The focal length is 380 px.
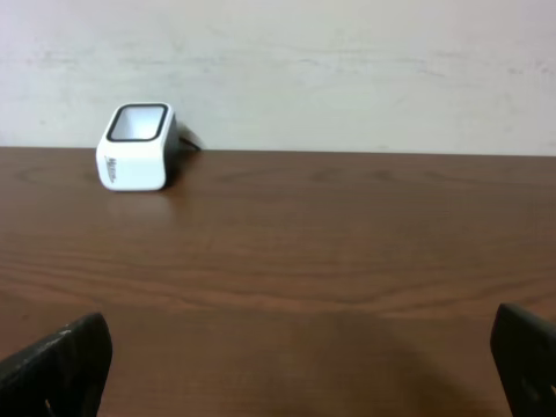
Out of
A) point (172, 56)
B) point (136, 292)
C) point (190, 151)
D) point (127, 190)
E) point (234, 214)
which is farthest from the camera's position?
point (190, 151)

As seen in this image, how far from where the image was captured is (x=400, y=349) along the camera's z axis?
0.929 feet

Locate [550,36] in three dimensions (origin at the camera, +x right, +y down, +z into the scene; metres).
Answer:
(0.371, -0.234, 0.490)

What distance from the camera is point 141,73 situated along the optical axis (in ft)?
1.894

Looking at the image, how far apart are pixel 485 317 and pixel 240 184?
33.5cm

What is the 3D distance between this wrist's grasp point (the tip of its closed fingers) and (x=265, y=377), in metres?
0.196

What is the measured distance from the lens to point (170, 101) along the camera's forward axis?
595 mm

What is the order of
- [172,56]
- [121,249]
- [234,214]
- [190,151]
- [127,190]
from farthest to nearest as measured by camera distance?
[190,151], [172,56], [127,190], [234,214], [121,249]

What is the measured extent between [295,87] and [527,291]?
1.314ft

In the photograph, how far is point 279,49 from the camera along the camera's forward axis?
53.7 cm

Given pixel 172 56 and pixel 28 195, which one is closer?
pixel 28 195

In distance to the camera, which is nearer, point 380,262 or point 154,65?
point 380,262

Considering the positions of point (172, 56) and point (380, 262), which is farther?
point (172, 56)

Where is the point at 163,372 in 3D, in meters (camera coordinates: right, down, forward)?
(-0.083, 0.120, 0.277)

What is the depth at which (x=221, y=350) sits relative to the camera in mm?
291

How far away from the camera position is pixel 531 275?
13.54 inches

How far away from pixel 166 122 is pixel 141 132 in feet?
0.115

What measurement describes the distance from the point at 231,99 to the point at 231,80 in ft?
0.092

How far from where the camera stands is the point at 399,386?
0.846 feet

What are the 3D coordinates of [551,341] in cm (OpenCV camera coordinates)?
(5.6, 2.7, 7.3)

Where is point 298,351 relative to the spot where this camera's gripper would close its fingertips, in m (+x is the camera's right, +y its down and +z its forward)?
(0.012, 0.075, 0.192)

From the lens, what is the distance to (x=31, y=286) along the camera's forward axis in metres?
0.361

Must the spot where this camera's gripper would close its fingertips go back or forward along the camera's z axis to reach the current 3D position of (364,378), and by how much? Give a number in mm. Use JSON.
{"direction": "forward", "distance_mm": 170}

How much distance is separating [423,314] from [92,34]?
1.893 feet

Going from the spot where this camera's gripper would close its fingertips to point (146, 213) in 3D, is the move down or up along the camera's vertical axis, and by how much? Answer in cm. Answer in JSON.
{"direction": "up", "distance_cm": 2.8}

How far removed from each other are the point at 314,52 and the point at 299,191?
206 millimetres

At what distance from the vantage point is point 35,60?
0.585 meters
